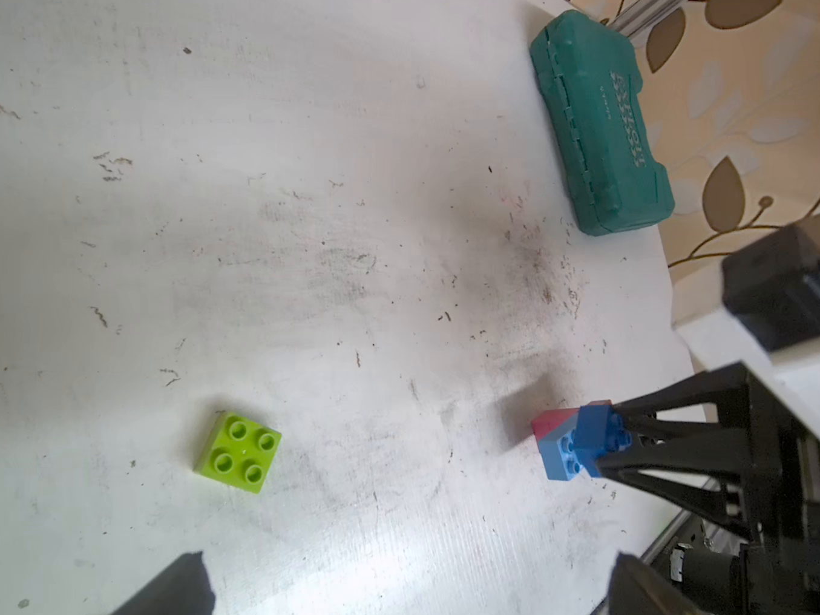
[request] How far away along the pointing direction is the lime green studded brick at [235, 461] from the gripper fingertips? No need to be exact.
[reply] ~4 in
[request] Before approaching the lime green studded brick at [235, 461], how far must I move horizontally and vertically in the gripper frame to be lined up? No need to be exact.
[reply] 4 in left / 2 in down
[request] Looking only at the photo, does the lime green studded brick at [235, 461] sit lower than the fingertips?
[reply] no
